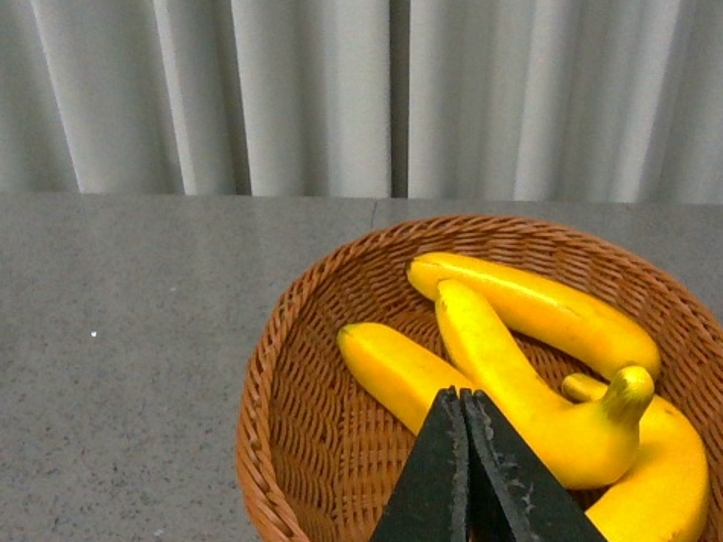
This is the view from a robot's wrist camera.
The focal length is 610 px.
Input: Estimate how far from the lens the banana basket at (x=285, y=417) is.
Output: approximately 30.8 cm
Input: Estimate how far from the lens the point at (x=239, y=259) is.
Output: approximately 54.1 cm
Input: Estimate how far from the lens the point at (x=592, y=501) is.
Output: approximately 29.8 cm
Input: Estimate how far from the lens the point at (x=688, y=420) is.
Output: approximately 29.6 cm
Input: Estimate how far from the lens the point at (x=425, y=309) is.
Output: approximately 44.1 cm
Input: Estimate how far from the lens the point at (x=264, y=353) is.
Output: approximately 32.7 cm
